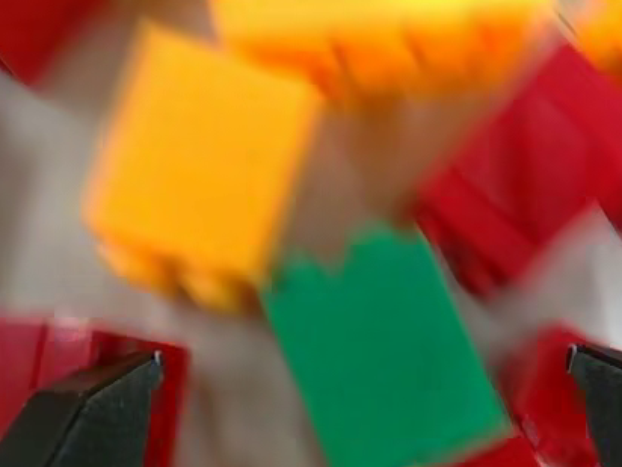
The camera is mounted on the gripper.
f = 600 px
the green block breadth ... 31 millimetres
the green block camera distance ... 104 millimetres
